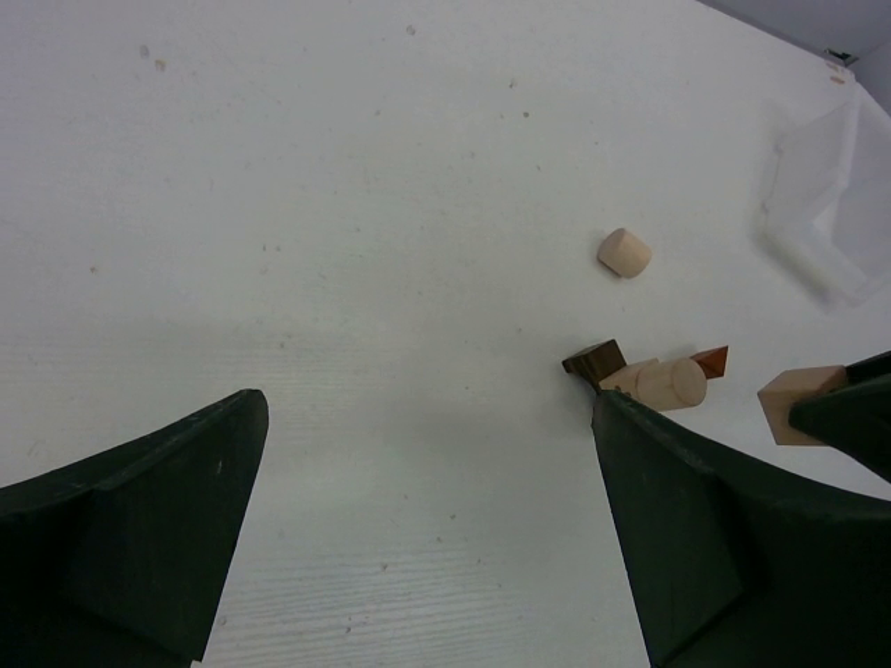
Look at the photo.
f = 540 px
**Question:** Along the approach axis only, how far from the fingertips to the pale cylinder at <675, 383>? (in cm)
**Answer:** around 10.7 centimetres

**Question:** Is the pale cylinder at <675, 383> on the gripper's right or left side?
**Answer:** right

